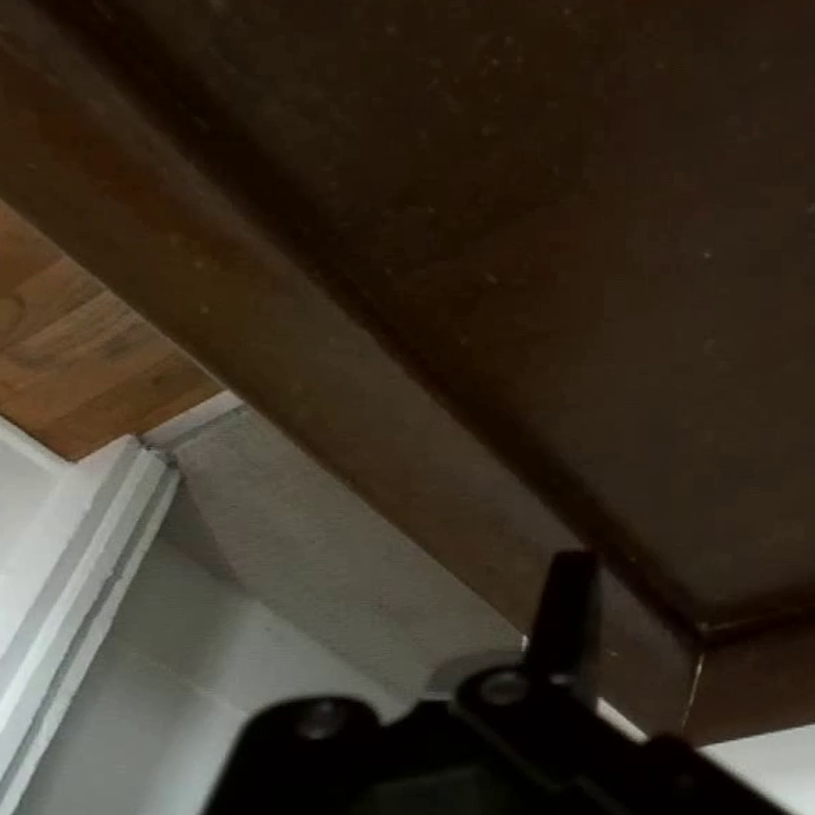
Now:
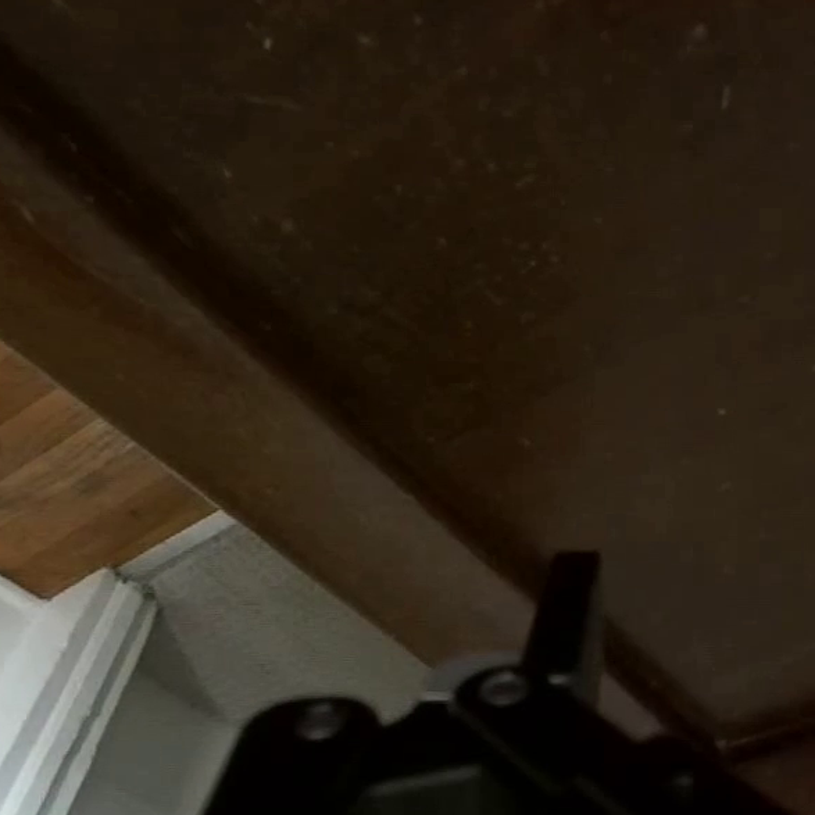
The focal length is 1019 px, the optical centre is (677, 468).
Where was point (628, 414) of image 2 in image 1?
[603, 252]
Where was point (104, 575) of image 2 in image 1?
[129, 441]
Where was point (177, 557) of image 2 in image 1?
[199, 427]
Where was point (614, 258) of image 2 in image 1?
[586, 61]
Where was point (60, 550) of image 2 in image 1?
[85, 414]
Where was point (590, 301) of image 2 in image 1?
[560, 113]
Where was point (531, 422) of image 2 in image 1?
[496, 255]
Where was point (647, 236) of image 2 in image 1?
[624, 35]
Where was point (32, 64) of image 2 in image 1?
out of view
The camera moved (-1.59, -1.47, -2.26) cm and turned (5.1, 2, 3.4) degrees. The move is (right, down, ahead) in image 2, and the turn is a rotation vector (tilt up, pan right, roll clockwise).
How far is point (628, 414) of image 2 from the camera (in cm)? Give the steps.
Same point in image 1: (603, 252)
Lens distortion: small
Without the rotation = (603, 252) rotated by (-5.1, -2, -3.4) degrees = (559, 350)
Shift in x = 559 − 628 = -69 px
Pixels from centre = 559 − 677 = -118 px
Depth = (focal length × move right − pixels from centre × move ahead) / shift = (1019 × (-1.59) − (-118) × (-2.26)) / (-69) = (-1620.21 − 266.68) / (-69) = -1886.89 / (-69) = 27.3 cm
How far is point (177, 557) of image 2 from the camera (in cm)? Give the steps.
Same point in image 1: (199, 427)
Lens distortion: small
Without the rotation = (199, 427) rotated by (-5.1, -2, -3.4) degrees = (155, 548)
Shift in x = 155 − 177 = -22 px
Pixels from centre = 155 − 677 = -522 px
Depth = (focal length × move right − pixels from centre × move ahead) / shift = (1019 × (-1.59) − (-522) × (-2.26)) / (-22) = (-1620.21 − 1179.72) / (-22) = -2799.93 / (-22) = 127.3 cm
